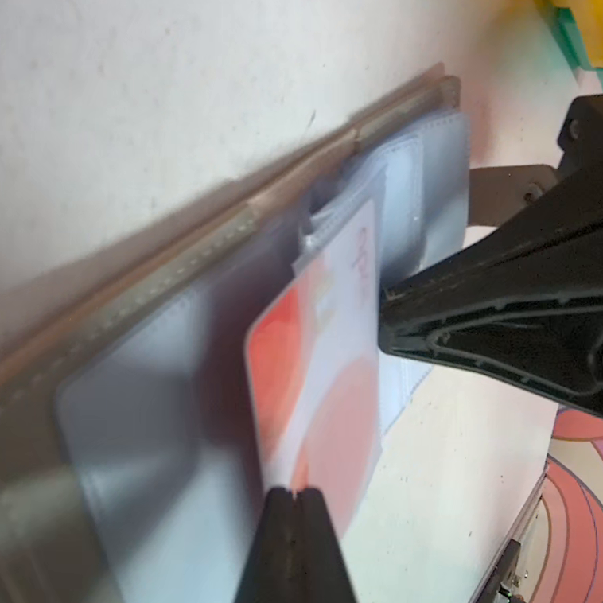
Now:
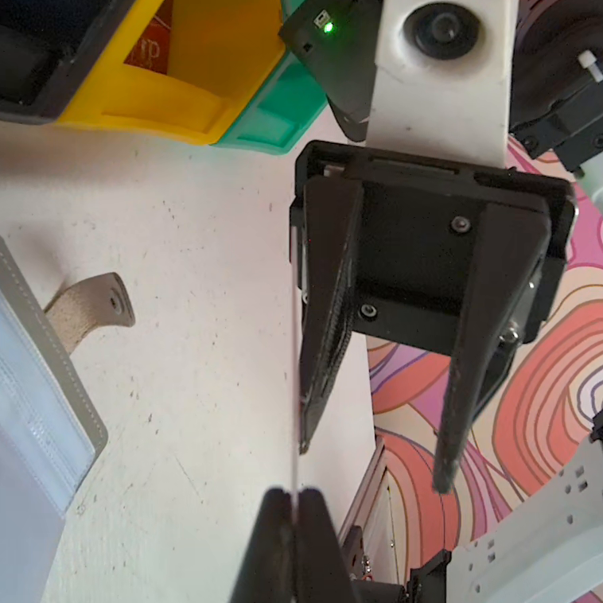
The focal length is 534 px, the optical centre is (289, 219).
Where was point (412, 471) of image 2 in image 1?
[570, 506]
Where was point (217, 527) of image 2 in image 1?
[452, 483]
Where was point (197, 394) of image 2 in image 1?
hidden
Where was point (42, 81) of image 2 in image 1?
out of view
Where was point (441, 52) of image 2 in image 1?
moved
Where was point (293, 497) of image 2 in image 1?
on the gripper
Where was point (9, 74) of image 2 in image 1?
out of view
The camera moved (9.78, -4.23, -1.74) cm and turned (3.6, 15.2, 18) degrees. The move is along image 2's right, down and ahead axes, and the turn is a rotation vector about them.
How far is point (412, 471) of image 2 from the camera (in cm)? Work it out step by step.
Same point in image 1: (570, 506)
Lens distortion: small, but non-square pixels can throw off triangulation
Estimated depth ≈ 79.6 cm
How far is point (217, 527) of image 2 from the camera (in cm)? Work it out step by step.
Same point in image 1: (452, 483)
Lens distortion: small, but non-square pixels can throw off triangulation
Estimated depth ≈ 33.1 cm
